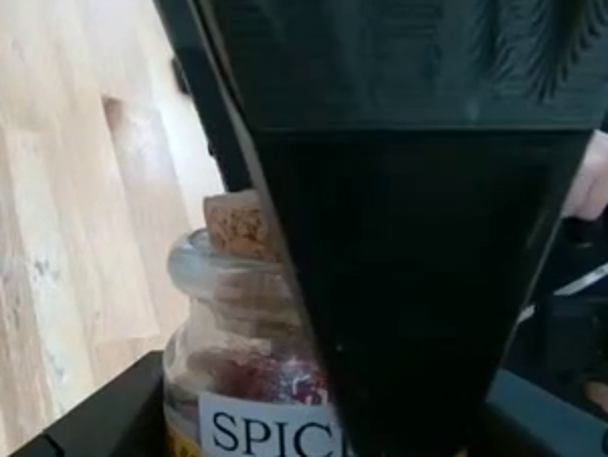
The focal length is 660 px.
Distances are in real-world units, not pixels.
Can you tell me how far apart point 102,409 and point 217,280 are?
0.023 meters

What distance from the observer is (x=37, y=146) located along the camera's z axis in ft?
0.943

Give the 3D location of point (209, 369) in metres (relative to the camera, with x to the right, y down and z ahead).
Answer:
(-0.011, 0.016, 0.074)

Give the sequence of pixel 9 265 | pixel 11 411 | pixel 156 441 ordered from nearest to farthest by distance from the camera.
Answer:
pixel 156 441, pixel 11 411, pixel 9 265

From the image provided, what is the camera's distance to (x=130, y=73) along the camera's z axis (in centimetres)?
37.0

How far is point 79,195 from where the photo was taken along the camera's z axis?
299 mm

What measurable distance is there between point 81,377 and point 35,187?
0.086 meters

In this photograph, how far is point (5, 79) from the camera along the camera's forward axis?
0.935 feet

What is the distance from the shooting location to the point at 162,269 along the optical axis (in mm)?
331

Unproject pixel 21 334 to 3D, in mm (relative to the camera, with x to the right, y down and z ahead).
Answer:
(-111, 41, 244)

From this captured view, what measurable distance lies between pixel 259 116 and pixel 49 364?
230mm

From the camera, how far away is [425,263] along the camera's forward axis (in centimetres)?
6.0

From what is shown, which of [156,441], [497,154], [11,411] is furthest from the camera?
[11,411]

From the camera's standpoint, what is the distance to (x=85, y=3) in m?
0.358

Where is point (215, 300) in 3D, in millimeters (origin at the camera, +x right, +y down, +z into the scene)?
(-10, 8, 74)

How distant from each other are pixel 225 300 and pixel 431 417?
0.083ft

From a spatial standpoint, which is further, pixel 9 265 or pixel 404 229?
pixel 9 265

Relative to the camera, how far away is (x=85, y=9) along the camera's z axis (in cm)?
35.6

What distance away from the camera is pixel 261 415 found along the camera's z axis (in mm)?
70

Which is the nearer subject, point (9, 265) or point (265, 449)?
point (265, 449)

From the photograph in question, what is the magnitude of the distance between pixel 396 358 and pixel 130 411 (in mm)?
34

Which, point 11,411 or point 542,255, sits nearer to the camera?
point 542,255
